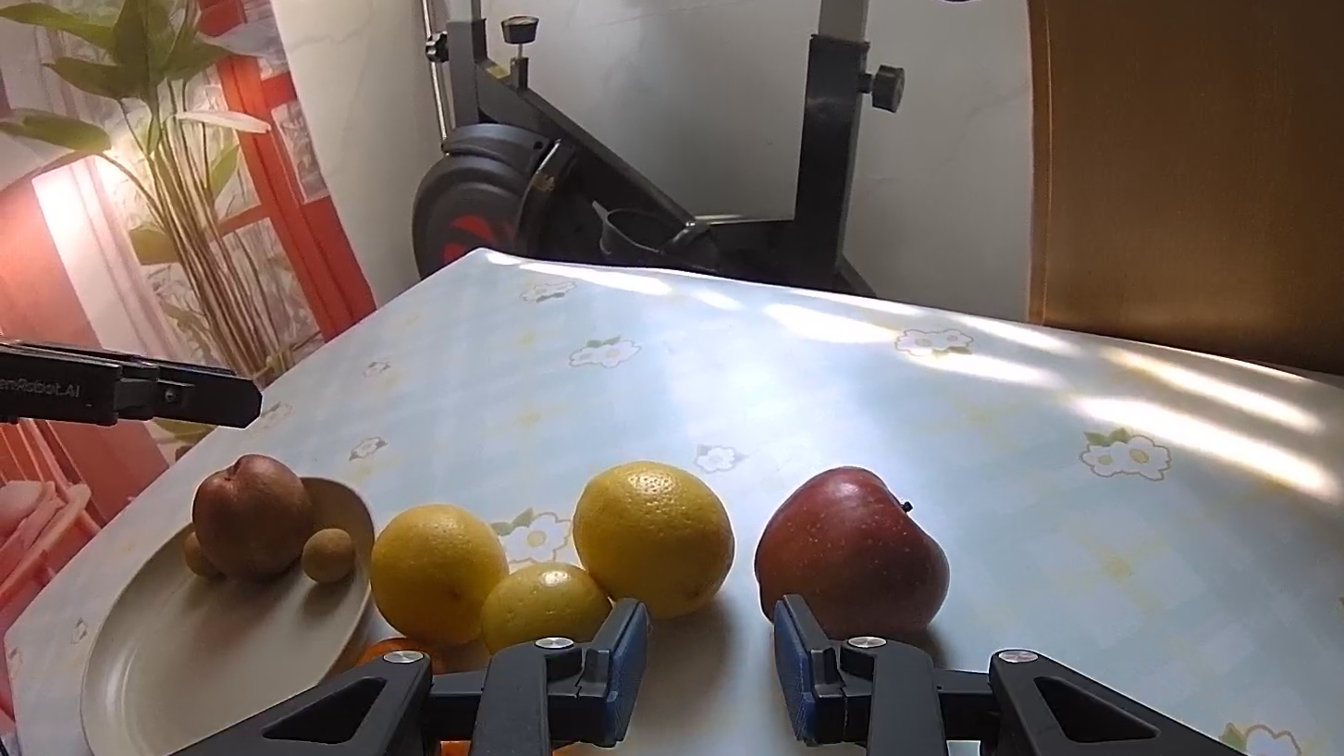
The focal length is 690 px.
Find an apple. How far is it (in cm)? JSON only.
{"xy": [852, 553], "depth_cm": 20.0}
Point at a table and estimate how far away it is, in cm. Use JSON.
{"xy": [1017, 451], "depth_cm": 29.9}
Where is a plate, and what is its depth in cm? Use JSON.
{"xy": [186, 663], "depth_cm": 26.5}
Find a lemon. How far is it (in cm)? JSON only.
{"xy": [652, 533], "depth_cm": 23.3}
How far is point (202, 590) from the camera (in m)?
0.306
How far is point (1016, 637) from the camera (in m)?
0.223
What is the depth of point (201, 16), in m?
0.552
